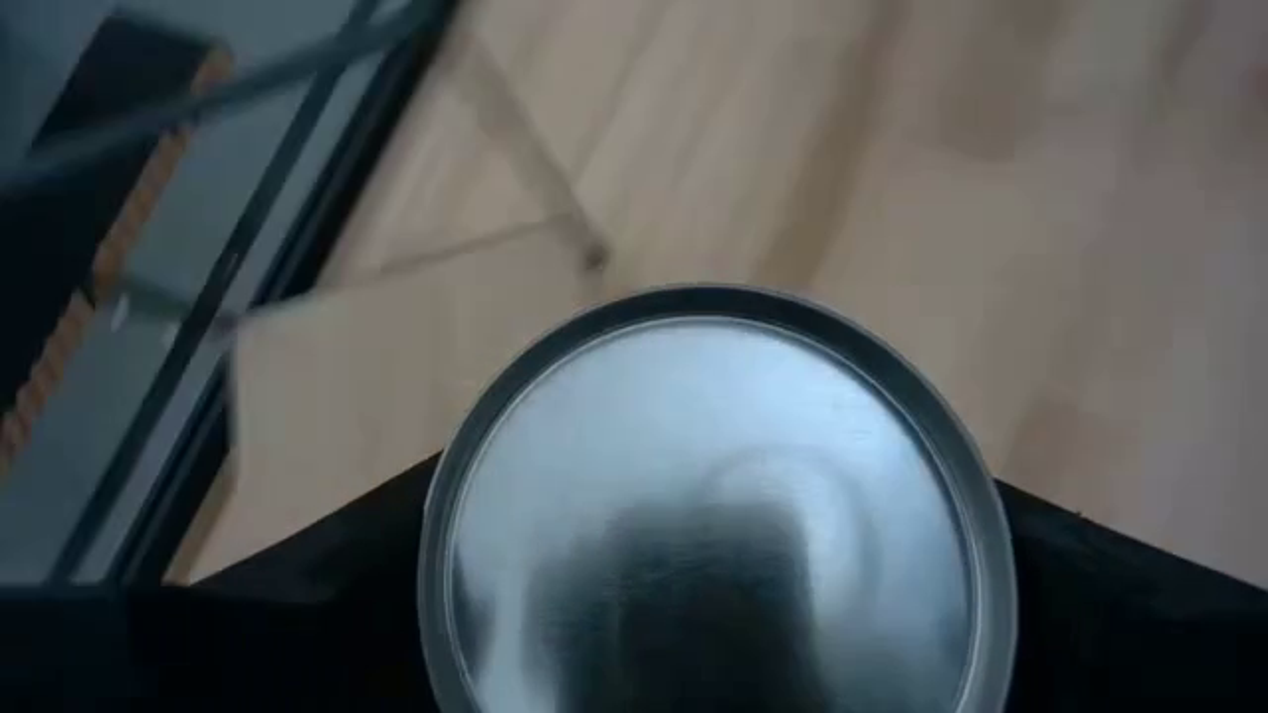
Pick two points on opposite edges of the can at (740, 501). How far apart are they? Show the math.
Physical span: about 7.0 cm
Endpoints: (428, 501), (997, 501)
Span in pixels = 997 - 428 = 569 px
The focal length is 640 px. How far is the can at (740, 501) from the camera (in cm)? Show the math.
Distance from the camera = focal length * physical span / span in pixels = 640 * 7.0 / 569 = 7.9 cm
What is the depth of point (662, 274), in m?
0.34
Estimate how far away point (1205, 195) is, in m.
0.29
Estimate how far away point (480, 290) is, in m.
0.31
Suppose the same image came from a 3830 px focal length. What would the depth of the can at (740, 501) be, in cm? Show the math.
Distance from the camera = focal length * physical span / span in pixels = 3830 * 7.0 / 569 = 47.1 cm
